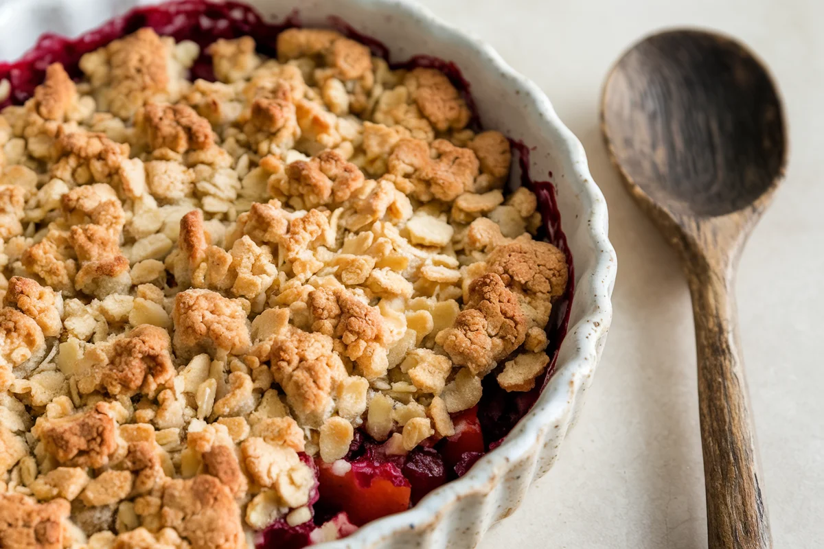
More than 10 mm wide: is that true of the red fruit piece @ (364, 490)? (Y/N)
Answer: Y
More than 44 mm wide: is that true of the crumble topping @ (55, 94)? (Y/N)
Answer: N
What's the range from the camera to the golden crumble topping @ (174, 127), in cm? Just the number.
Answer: 41.1
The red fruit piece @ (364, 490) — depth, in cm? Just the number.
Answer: 35.7
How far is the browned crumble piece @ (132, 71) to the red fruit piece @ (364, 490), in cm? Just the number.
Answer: 16.3
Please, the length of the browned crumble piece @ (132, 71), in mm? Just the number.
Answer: 34
